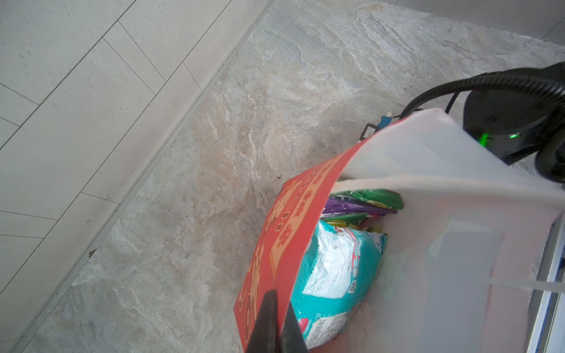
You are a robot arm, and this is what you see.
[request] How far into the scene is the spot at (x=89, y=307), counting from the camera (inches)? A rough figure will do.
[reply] Somewhere near 15 inches.
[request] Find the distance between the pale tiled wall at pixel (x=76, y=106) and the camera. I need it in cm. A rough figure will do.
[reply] The depth is 34 centimeters.
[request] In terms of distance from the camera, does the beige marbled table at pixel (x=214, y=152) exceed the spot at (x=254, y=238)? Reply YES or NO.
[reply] YES.
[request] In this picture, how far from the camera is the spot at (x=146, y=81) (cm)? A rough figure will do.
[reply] About 41 centimeters from the camera.
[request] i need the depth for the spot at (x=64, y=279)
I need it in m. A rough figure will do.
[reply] That's 0.40 meters.
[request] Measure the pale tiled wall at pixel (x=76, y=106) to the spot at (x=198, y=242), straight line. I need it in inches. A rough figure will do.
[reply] Best guess: 12 inches.
